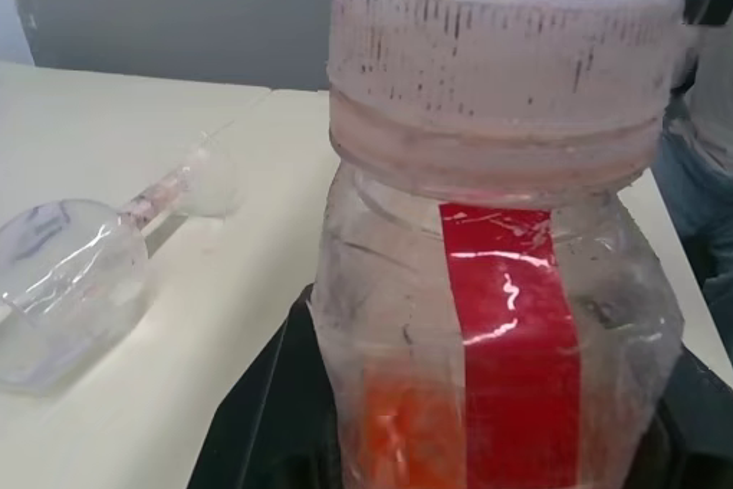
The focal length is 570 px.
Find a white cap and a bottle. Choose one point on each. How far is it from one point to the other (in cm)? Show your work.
White cap: at (433, 87), depth ≈ 5.5 cm
Bottle: at (469, 246), depth ≈ 5.9 cm
Offset in the image plane ≈ 1.6 cm
Depth offset = 5.9 - 5.5 = 0.4 cm
Distance = √(offset in the image plane² + depth offset²) = √(1.6² + 0.4²) = 1.6 cm
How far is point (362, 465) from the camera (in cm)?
6.3
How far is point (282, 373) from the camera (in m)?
0.065
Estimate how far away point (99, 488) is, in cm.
21.7
